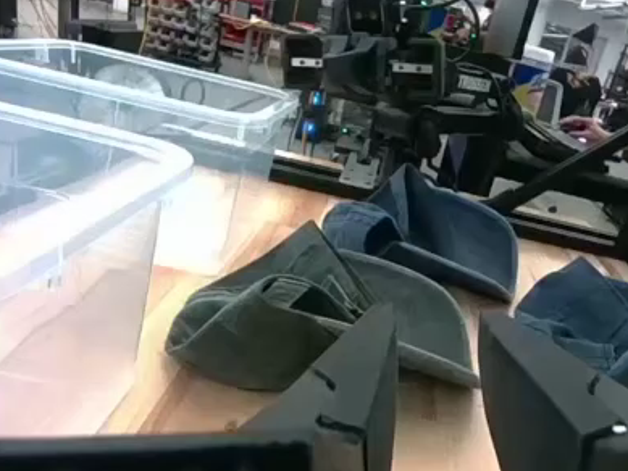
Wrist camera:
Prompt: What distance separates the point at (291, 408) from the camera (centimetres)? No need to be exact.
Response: About 7 centimetres from the camera.

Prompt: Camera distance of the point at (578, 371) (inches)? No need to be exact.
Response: I'd estimate 3 inches.

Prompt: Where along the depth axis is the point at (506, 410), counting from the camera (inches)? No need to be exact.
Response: That's 3 inches.

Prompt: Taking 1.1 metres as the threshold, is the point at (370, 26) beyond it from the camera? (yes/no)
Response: no

